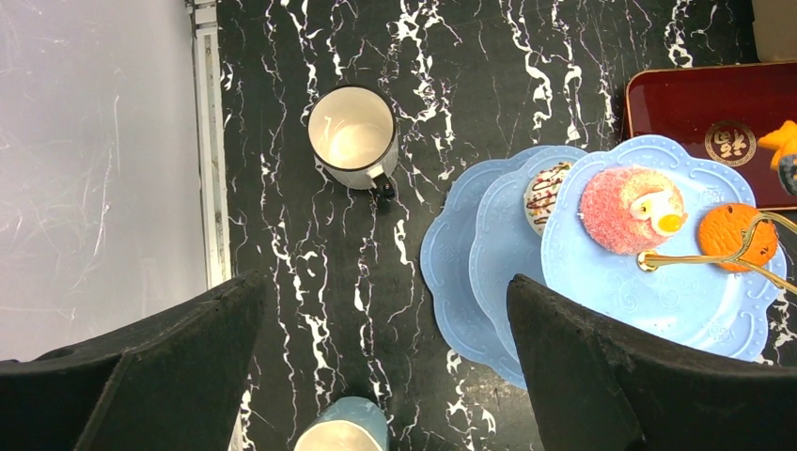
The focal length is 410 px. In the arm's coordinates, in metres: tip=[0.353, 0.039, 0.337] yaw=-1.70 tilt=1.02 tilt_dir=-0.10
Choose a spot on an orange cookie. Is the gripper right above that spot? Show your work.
Orange cookie: pixel (728, 220)
Going straight down, the gripper lands at: (401, 284)
Gap right in the image ≈ 0.212 m
Gap up in the image ≈ 0.040 m
Image right, in the arm's axes = (cos(yaw), sin(yaw)) = (cos(-1.70), sin(-1.70)) = (-0.129, -0.992)
Image up, in the arm's axes = (-sin(yaw), cos(yaw)) = (0.992, -0.129)
Move = gap right × image right + gap up × image up = 0.212 × (-0.129, -0.992) + 0.040 × (0.992, -0.129) = (0.012, -0.215) m
New position = tip + move = (0.353, 0.039) + (0.012, -0.215) = (0.365, -0.176) m
Length of the move = √(0.012² + (-0.215)²) = 0.215 m
Lined up (within 0.02 m)? 0.215 ≥ 0.02, so no
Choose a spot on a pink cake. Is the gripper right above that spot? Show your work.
Pink cake: pixel (632, 215)
Going straight down, the gripper lands at: (401, 284)
Gap right in the image ≈ 0.137 m
Gap up in the image ≈ 0.038 m
Image right, in the arm's axes = (cos(yaw), sin(yaw)) = (cos(-1.70), sin(-1.70)) = (-0.129, -0.992)
Image up, in the arm's axes = (-sin(yaw), cos(yaw)) = (0.992, -0.129)
Move = gap right × image right + gap up × image up = 0.137 × (-0.129, -0.992) + 0.038 × (0.992, -0.129) = (0.020, -0.141) m
New position = tip + move = (0.353, 0.039) + (0.020, -0.141) = (0.373, -0.102) m
Length of the move = √(0.020² + (-0.141)²) = 0.142 m
Lined up (within 0.02 m)? 0.142 ≥ 0.02, so no
